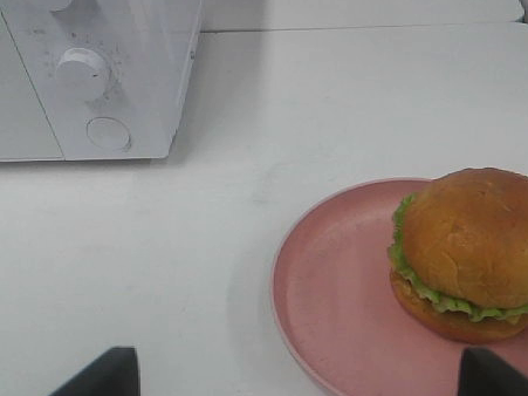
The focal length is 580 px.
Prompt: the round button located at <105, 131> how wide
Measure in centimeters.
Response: 3.6 centimeters.

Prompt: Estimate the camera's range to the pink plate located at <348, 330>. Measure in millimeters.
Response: 409 millimeters.

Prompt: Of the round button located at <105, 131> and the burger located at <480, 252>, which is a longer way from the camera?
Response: The round button.

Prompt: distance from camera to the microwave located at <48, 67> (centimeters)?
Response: 45.4 centimeters.

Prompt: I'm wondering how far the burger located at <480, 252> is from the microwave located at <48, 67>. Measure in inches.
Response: 13.7 inches.

